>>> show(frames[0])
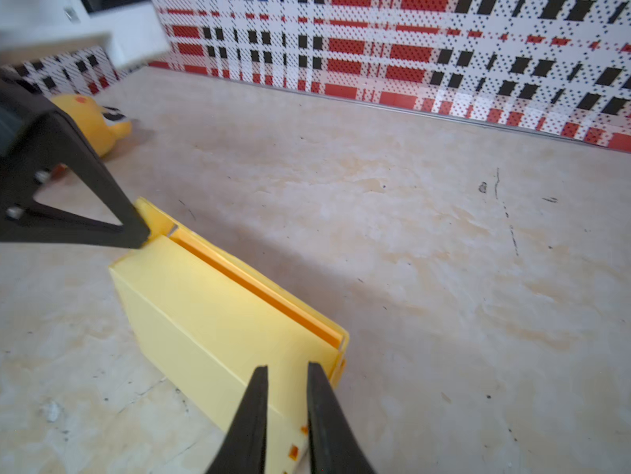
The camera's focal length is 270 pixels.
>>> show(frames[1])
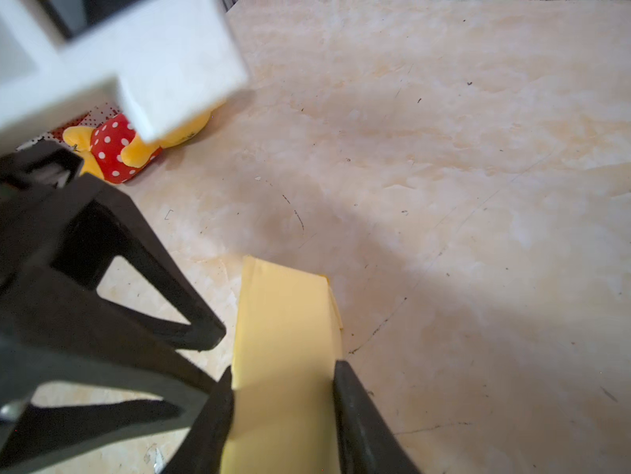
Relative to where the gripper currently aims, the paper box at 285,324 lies 0.2 cm right and 1.4 cm up.
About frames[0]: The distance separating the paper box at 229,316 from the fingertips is 6.1 cm.
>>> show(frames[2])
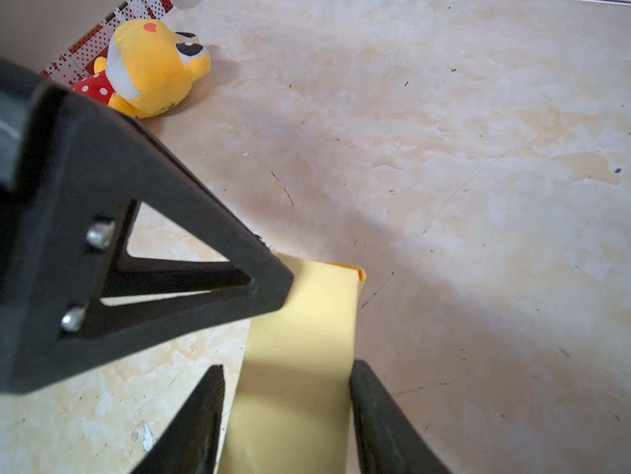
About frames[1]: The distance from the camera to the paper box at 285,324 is 9.8 cm.
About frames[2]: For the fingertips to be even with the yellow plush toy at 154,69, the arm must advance 26.4 cm.
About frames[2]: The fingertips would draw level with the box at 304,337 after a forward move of 1.1 cm.
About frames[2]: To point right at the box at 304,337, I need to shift 0.9 cm right and 0.9 cm up.
